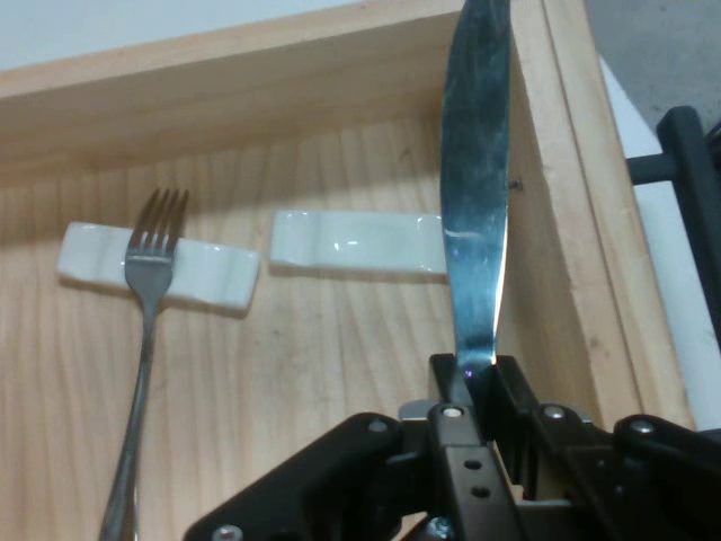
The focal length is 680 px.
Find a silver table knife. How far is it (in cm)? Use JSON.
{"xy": [472, 203], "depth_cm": 18.1}
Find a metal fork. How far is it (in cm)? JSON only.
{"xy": [148, 327], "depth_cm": 37.4}
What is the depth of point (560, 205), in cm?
28.5
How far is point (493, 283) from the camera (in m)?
0.180
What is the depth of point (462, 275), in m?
0.182
